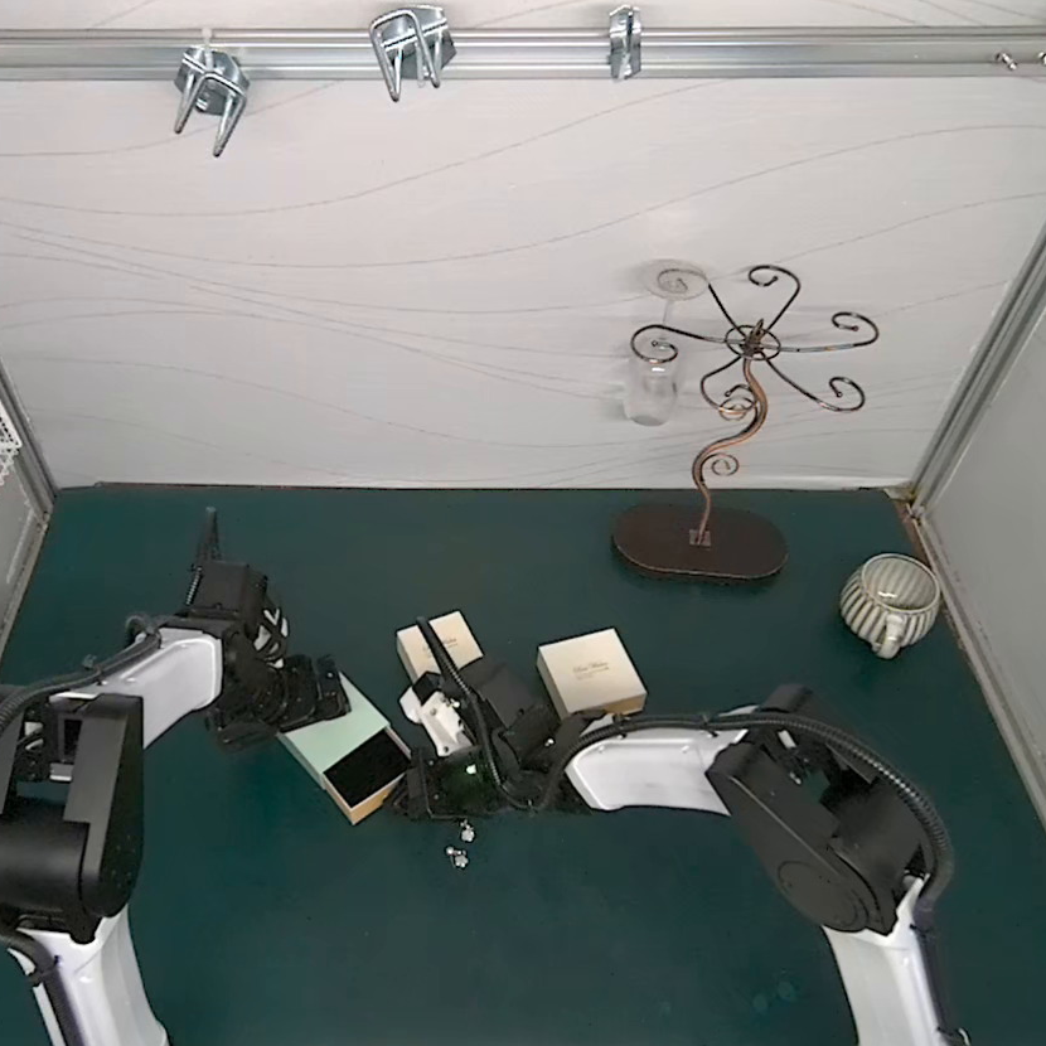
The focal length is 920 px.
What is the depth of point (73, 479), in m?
1.251
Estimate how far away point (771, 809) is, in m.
0.542
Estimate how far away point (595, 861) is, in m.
0.918
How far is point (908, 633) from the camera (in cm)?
103.6
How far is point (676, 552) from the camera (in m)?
1.168
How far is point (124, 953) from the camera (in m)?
0.597
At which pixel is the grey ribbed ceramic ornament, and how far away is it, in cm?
(894, 597), 110.9 cm
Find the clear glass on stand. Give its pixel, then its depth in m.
(652, 371), 1.054 m
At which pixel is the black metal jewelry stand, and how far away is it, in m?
(741, 545), 1.173 m
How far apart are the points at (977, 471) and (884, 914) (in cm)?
82.4
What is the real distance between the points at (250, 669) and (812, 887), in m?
0.475
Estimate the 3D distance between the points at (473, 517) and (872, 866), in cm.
73.5
